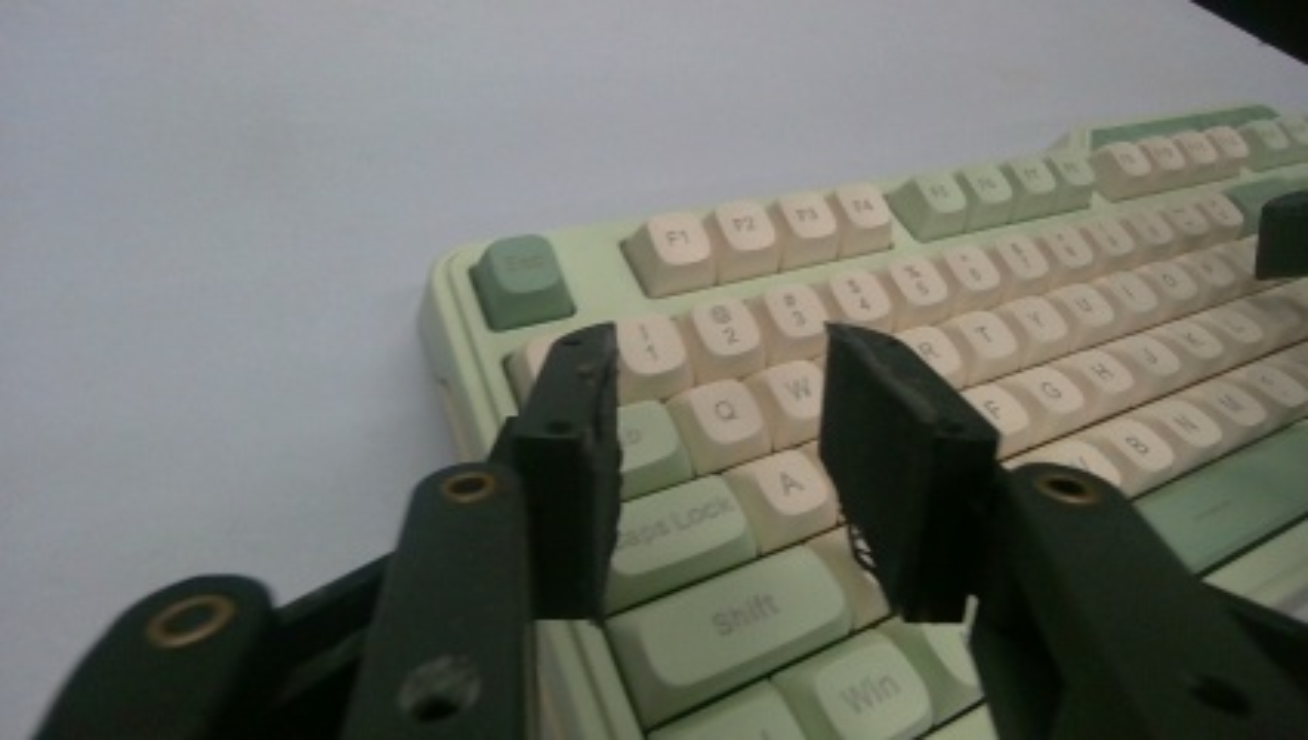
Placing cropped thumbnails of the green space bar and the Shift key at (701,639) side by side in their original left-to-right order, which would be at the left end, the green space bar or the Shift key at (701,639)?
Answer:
the Shift key
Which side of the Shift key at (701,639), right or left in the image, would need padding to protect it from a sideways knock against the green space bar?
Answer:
right
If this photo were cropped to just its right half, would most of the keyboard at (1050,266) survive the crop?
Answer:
yes
